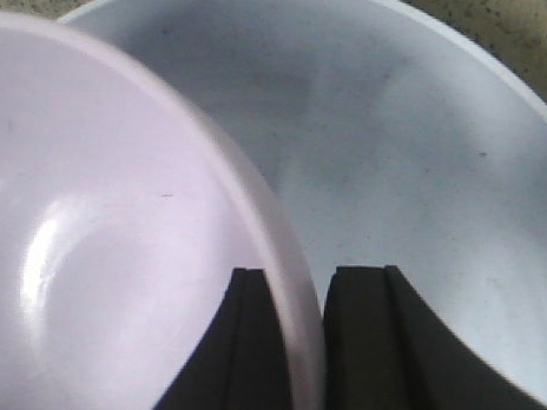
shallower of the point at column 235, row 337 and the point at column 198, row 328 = the point at column 235, row 337
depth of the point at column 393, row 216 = 159 millimetres
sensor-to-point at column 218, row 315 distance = 98 millimetres
